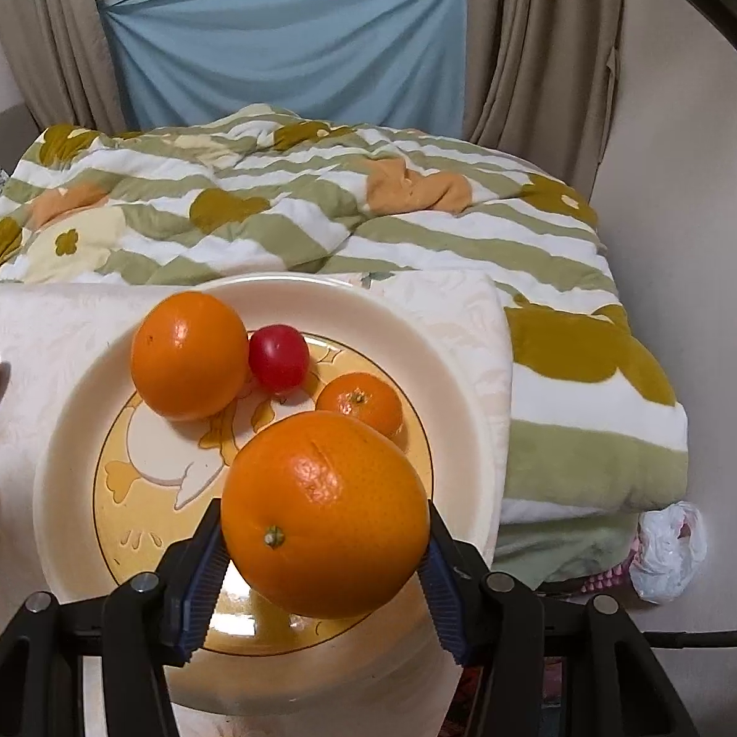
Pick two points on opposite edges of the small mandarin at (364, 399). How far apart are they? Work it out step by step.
Actual span ≈ 3.4 cm
Opposite edges: (325, 384), (403, 415)
Span in pixels = √((403 − 325)² + (415 − 384)²) = 84 px
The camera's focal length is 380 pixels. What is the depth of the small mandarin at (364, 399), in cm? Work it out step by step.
Distance from the camera = focal length × actual span ÷ span in pixels = 380 × 3.4 ÷ 84 = 15.4 cm
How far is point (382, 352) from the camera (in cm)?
18.3
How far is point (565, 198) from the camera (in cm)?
63.1
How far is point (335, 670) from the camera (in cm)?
10.5
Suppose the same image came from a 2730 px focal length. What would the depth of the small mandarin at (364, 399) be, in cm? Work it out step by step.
Distance from the camera = focal length × actual span ÷ span in pixels = 2730 × 3.4 ÷ 84 = 110.5 cm
